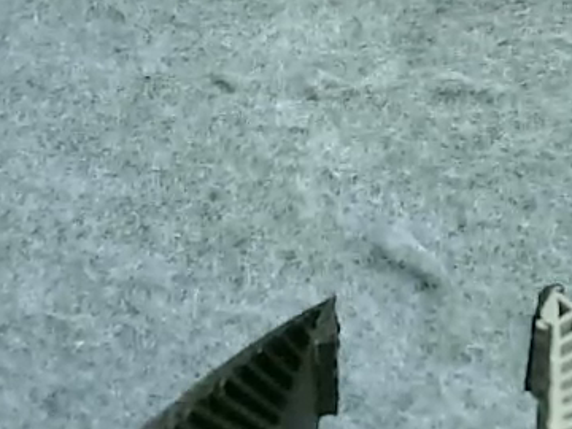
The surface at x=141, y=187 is 0.0 cm above the table.
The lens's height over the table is 15.7 cm.
